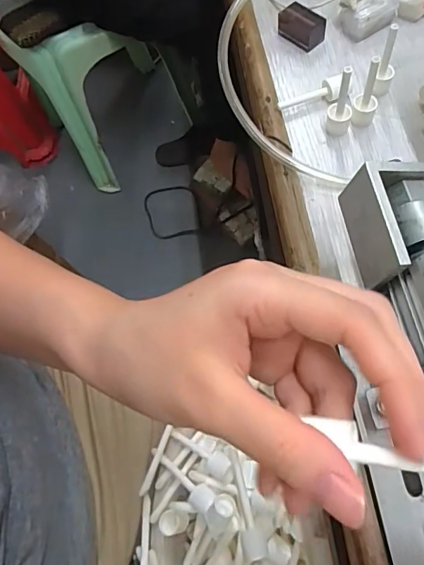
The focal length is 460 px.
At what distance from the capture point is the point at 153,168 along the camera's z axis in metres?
1.231

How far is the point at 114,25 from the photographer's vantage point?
30.87 inches

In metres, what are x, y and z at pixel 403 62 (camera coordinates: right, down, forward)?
(0.171, -0.197, 0.363)

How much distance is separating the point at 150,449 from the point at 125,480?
0.035 m

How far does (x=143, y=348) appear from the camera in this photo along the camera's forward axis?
17.5cm

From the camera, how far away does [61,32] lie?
82.8 centimetres

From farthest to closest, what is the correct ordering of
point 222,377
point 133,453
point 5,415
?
1. point 133,453
2. point 5,415
3. point 222,377

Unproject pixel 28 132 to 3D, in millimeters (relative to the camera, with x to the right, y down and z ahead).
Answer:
(-482, -414, 1222)

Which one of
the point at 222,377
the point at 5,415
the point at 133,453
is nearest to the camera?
the point at 222,377

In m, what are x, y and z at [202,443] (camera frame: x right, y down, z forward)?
(-0.004, 0.138, 0.447)

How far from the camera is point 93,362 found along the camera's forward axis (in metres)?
0.193

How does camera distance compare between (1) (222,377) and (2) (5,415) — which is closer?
(1) (222,377)

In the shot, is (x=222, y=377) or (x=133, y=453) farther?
(x=133, y=453)

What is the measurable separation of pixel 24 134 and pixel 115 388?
1.210m

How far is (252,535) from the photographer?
1.271 feet

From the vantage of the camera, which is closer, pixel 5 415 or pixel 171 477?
pixel 5 415

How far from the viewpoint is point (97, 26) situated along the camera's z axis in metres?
0.802

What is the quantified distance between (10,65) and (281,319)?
4.901ft

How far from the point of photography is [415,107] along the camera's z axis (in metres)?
0.346

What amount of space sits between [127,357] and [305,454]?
0.237 feet

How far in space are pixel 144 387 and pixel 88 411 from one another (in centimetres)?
27.1

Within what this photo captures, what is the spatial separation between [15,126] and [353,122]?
1082 mm

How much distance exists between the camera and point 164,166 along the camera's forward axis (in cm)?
121.2
